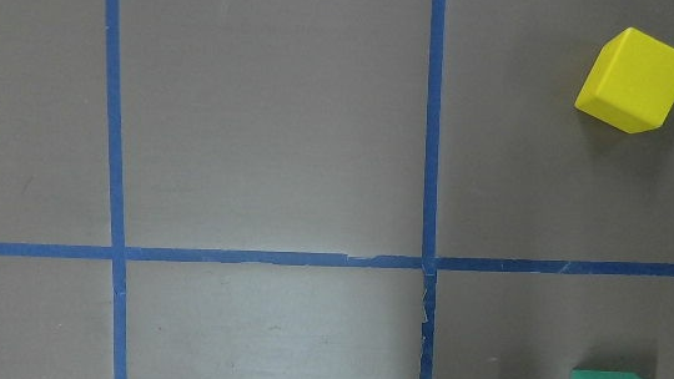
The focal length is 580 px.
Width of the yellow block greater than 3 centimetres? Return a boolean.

True

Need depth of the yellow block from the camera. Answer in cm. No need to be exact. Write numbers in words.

Thirty-eight centimetres

